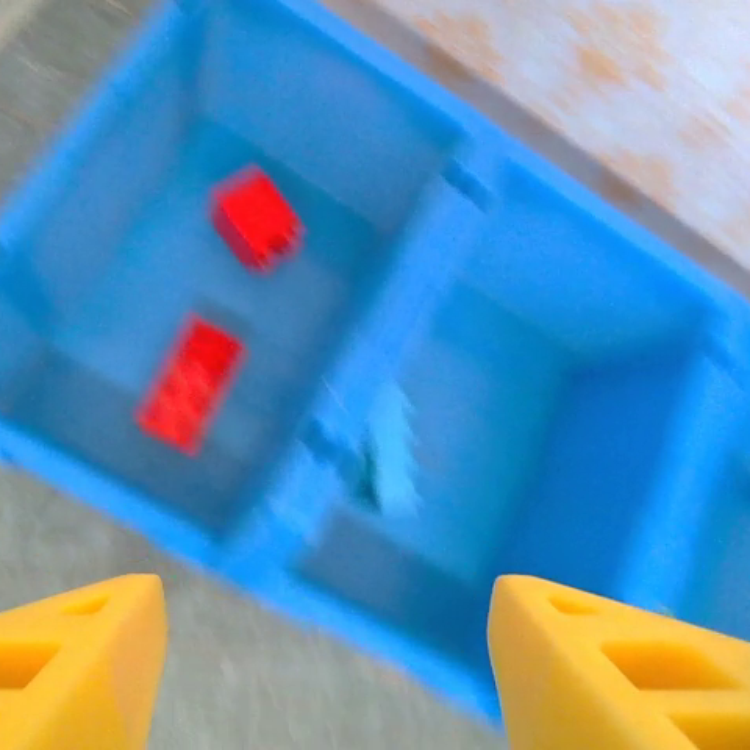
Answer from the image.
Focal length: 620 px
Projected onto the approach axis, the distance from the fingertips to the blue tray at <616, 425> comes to 21.8 centimeters.
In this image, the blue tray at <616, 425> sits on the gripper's right.
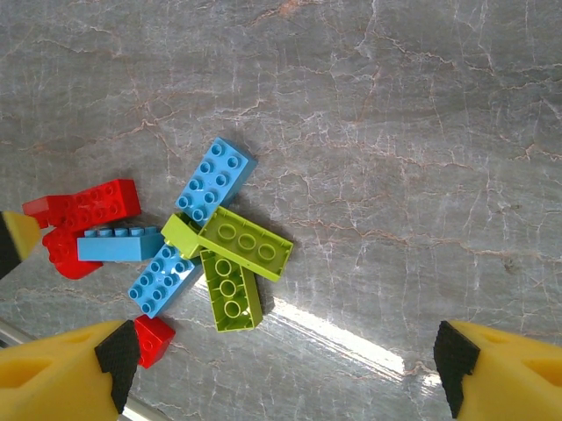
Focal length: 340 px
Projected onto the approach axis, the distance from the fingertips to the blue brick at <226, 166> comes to 17.3 centimeters.
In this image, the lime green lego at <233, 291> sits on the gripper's left.
